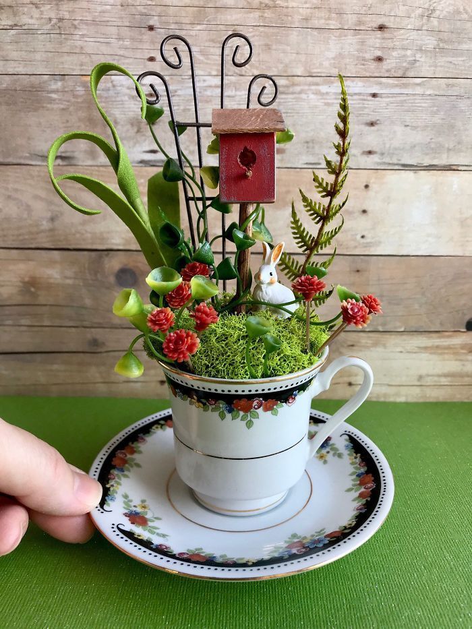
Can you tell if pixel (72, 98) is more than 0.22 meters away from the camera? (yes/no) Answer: Yes.
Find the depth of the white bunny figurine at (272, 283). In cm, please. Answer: 41.0 centimeters.
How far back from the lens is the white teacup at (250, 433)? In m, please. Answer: 0.395 meters.
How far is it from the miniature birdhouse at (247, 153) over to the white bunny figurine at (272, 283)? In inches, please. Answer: 2.6 inches.
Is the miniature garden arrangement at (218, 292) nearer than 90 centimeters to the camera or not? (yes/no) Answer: Yes.
